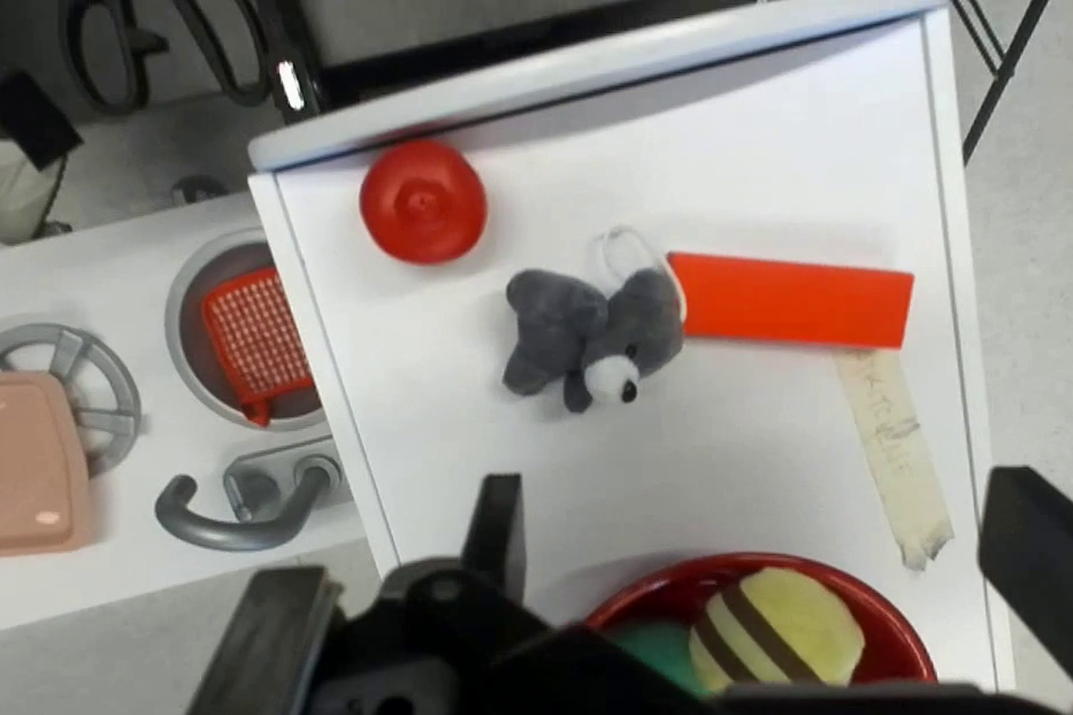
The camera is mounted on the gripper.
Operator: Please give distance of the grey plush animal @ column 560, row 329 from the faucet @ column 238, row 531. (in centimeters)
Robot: 36.7 cm
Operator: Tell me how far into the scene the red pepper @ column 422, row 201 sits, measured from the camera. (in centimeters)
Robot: 26.3 cm
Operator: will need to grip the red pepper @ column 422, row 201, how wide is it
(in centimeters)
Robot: 3.8 cm
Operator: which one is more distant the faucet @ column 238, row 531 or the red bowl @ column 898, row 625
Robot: The faucet
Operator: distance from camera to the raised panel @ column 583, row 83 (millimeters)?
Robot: 256 mm
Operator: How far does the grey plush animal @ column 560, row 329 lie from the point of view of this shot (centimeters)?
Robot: 29.2 cm
